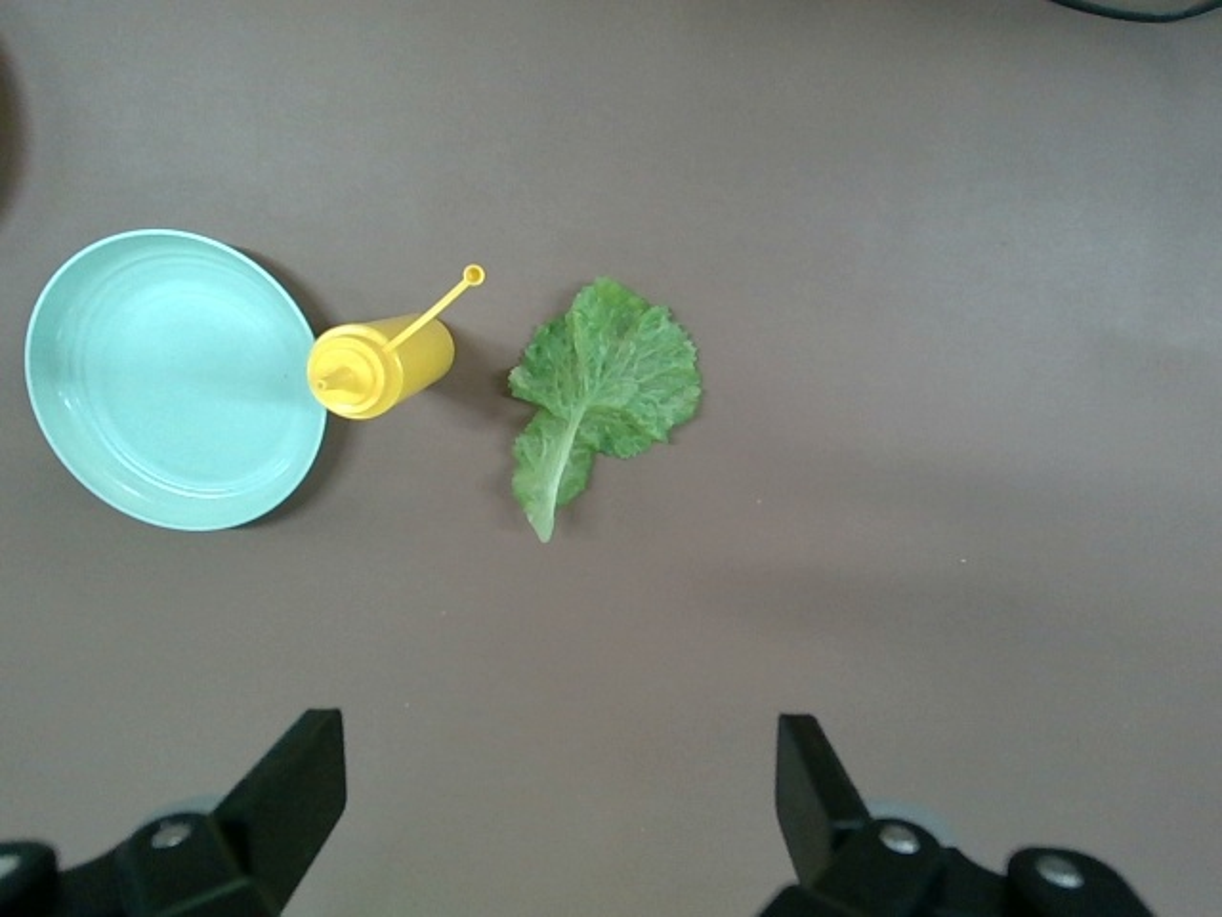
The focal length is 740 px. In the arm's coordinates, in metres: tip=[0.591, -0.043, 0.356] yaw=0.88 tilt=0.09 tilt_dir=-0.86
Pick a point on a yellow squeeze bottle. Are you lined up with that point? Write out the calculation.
Yellow squeeze bottle: at (367, 363)
Going straight down, the gripper lands at: (601, 446)
Error right in the image: about -0.108 m
Error up in the image: about 0.068 m
Image right, in the arm's axes = (cos(yaw), sin(yaw)) = (cos(0.88), sin(0.88)) = (0.637, 0.771)
Image up, in the arm's axes = (-sin(yaw), cos(yaw)) = (-0.771, 0.637)
Move = error right * image right + error up * image up = -0.108 * (0.637, 0.771) + 0.068 * (-0.771, 0.637) = (-0.121, -0.040) m
New position = tip + move = (0.591, -0.043) + (-0.121, -0.040) = (0.470, -0.083) m
Length of the move = sqrt((-0.121)^2 + (-0.040)^2) = 0.127 m
Lined up (within 0.02 m)? 0.127 >= 0.02, so no
